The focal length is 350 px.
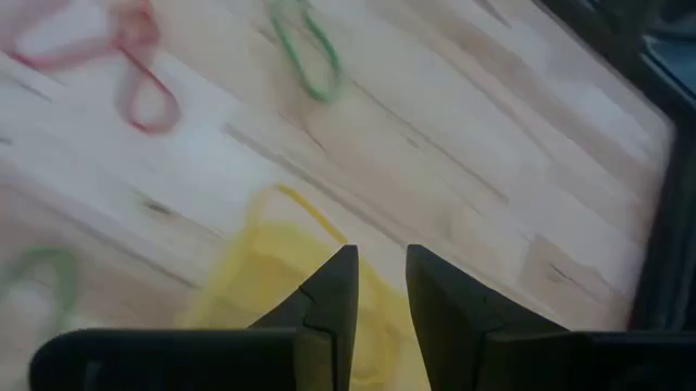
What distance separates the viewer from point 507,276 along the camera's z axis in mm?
243

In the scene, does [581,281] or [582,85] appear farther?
[582,85]

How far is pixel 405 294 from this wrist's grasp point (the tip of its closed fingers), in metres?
0.117

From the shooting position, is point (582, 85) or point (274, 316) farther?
point (582, 85)

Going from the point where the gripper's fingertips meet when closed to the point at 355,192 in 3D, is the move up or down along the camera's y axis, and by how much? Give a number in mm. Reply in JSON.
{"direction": "up", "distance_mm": 22}

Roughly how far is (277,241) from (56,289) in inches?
4.06

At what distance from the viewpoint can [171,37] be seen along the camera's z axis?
195 millimetres

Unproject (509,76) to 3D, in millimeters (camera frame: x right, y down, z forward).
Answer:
(124, -94, 272)

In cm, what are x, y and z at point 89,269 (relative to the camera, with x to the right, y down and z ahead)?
(-12.3, 3.4, 16.6)

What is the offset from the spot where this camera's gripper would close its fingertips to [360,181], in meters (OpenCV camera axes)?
(-0.004, -0.028, 0.109)

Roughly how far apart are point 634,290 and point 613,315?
0.032m

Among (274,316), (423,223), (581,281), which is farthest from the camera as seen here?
(581,281)

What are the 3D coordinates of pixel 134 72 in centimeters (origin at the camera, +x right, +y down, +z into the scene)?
(-11.4, -6.7, 18.6)

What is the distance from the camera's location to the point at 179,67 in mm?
194

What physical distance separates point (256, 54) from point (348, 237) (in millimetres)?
121

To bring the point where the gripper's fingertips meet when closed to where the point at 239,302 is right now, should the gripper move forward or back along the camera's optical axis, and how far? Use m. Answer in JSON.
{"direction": "forward", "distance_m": 0.076}

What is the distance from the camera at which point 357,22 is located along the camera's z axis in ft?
0.772

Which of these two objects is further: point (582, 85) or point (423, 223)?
point (582, 85)

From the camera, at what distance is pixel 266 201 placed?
19.8cm

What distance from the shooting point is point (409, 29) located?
0.248 metres

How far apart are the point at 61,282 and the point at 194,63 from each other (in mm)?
128

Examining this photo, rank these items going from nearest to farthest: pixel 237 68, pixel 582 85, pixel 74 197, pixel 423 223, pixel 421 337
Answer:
1. pixel 421 337
2. pixel 74 197
3. pixel 237 68
4. pixel 423 223
5. pixel 582 85

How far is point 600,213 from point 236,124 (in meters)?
0.284

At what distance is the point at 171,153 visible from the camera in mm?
186

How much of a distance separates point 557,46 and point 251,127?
10.40 inches

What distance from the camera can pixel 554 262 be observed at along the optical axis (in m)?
0.258

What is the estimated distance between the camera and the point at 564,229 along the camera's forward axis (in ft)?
0.876
